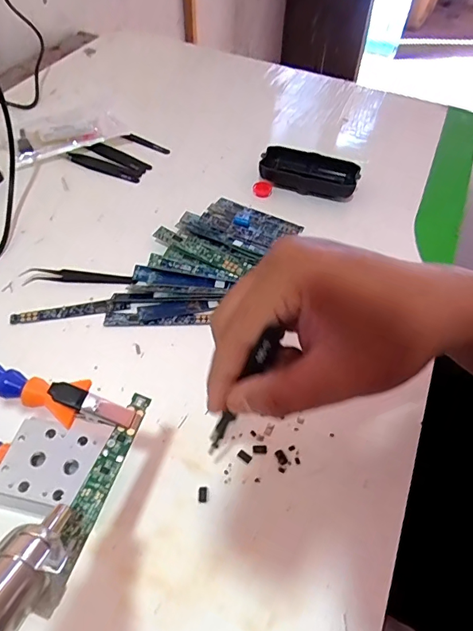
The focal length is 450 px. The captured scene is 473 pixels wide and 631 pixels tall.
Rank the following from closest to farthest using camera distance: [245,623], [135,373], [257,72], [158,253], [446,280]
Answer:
1. [446,280]
2. [245,623]
3. [135,373]
4. [158,253]
5. [257,72]

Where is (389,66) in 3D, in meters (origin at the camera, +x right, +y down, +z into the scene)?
(0.772, -1.259, 2.240)

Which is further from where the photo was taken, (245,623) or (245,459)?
(245,459)

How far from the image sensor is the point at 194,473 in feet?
1.028

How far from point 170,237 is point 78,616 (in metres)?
0.312

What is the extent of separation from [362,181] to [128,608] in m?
0.716

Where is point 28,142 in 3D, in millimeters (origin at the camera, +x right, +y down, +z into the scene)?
(-252, -209, 540)

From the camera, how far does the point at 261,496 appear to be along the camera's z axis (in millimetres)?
306

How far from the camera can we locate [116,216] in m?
0.472

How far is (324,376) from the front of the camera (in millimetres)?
205

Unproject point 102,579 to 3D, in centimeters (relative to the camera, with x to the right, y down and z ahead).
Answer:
(-8.1, 16.0, 27.3)

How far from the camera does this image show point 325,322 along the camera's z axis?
0.202m

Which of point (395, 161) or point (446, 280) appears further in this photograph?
point (395, 161)

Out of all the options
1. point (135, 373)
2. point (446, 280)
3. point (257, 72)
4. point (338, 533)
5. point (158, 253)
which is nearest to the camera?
point (446, 280)

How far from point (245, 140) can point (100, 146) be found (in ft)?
1.131

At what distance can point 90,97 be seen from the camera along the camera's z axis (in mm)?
610

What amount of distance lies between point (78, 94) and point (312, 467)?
22.89 inches

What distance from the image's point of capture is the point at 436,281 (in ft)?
0.756

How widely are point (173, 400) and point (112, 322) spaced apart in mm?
93

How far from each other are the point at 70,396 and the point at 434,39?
2.796 meters

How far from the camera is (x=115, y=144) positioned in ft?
1.799

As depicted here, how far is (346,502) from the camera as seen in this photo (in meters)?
0.305

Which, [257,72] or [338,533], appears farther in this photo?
[257,72]
